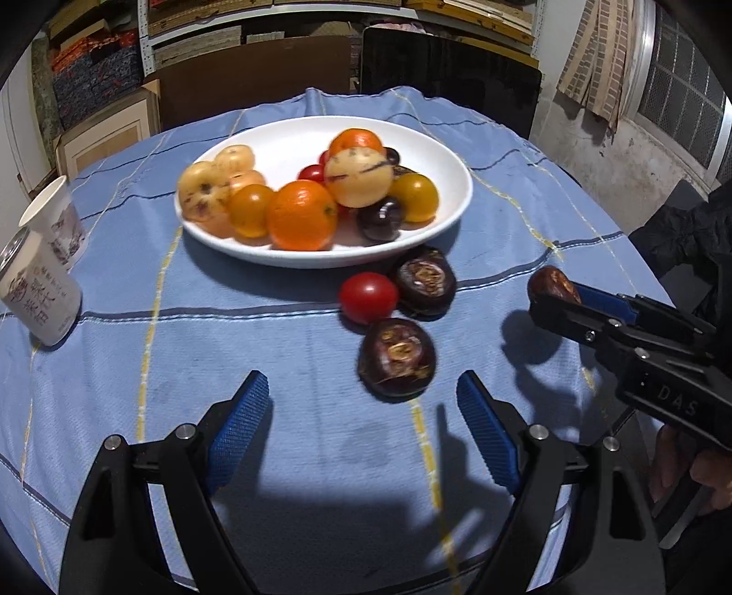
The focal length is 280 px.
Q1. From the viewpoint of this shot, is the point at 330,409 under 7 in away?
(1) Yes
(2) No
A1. (1)

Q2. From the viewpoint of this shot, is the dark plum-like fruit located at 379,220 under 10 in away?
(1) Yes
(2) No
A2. (1)

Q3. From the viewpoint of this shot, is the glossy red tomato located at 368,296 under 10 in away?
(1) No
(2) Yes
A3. (2)

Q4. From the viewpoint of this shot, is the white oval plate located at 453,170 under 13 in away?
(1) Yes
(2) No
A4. (1)

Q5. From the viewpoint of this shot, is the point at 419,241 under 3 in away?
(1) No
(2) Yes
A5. (1)

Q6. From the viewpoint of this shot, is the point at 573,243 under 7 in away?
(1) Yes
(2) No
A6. (2)

